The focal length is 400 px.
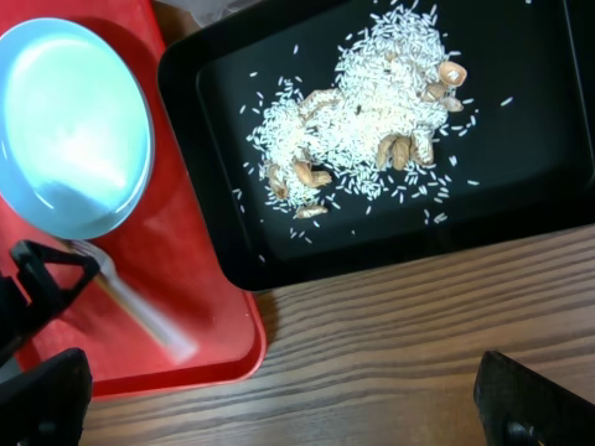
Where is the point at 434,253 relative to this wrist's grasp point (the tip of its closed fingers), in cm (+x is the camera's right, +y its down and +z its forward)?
(9.4, -1.4, 17.5)

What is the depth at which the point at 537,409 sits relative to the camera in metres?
0.075

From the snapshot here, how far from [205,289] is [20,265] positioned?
145mm

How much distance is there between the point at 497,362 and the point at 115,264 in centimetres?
36.0

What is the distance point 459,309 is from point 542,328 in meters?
0.058

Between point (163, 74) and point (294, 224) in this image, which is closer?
point (163, 74)

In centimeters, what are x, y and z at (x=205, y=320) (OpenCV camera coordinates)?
(-8.5, 8.9, 36.5)

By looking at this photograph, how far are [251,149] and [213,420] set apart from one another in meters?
0.270

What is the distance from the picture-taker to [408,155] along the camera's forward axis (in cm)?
28.2

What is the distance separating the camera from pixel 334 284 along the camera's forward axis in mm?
328

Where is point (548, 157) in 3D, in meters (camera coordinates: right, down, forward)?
(0.163, -0.042, 0.266)

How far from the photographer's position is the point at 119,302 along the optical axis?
385 mm

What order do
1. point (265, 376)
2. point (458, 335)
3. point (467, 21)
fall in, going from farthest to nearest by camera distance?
point (265, 376)
point (458, 335)
point (467, 21)

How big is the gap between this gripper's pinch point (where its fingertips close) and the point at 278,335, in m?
0.265

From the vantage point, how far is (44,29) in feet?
1.050

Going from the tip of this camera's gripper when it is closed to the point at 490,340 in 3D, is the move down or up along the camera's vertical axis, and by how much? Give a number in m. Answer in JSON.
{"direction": "down", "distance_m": 0.054}

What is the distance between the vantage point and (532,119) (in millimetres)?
263

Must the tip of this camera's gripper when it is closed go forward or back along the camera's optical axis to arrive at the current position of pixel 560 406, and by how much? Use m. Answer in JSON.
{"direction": "back", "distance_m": 0.026}

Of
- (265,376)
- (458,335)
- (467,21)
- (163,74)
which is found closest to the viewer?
(467,21)

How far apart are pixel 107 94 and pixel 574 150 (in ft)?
1.146

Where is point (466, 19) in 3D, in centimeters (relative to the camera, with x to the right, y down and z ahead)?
(10.7, -12.9, 25.7)

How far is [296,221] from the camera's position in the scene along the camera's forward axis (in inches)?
12.56

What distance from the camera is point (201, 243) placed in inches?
13.64

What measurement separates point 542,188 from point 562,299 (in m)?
0.081

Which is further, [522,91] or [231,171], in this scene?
[231,171]

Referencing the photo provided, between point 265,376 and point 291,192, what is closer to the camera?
point 291,192

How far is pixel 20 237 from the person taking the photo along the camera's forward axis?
0.398m
